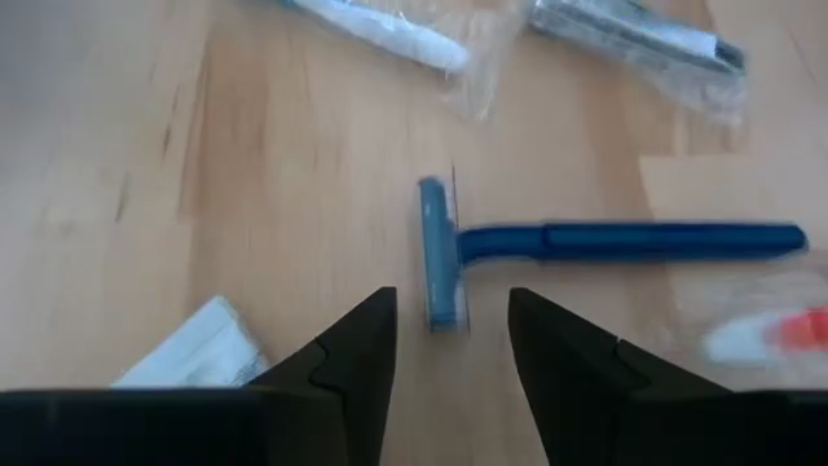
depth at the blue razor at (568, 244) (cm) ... 11.7
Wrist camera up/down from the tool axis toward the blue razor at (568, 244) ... up
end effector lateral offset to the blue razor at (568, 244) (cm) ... right by 3.2
